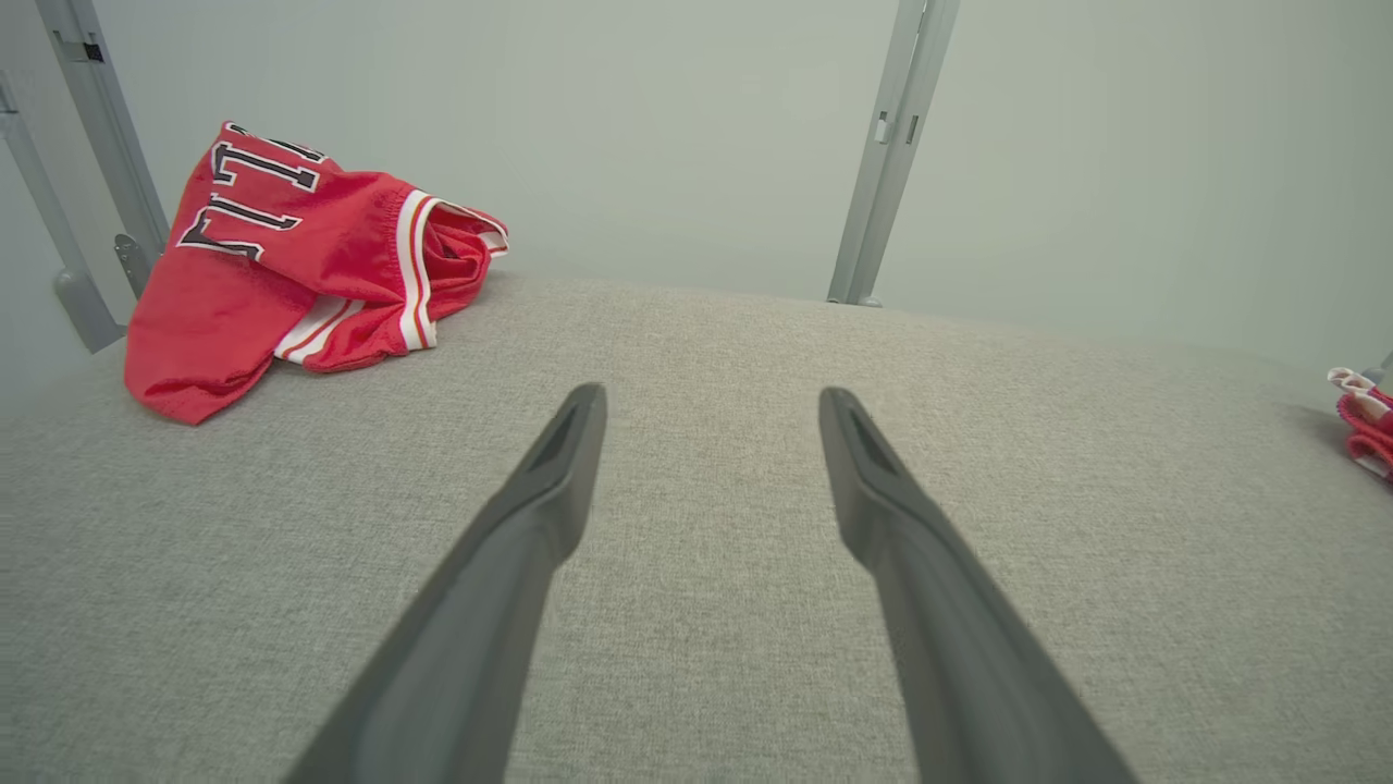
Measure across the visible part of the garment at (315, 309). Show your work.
Physical size ≈ 16.4 cm
Endpoints: (166, 249), (413, 349)
Size in the image = √((413 - 166)² + (349 - 249)²) = 266 px
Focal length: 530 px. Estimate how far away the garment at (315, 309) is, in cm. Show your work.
Distance = focal length × physical size / size in the image = 530 × 16.4 / 266 = 32.7 cm
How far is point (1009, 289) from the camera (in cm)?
81.6
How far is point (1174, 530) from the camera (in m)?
0.264
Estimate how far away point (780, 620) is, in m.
0.205
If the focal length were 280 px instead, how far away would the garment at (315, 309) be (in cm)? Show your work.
Distance = focal length × physical size / size in the image = 280 × 16.4 / 266 = 17.3 cm
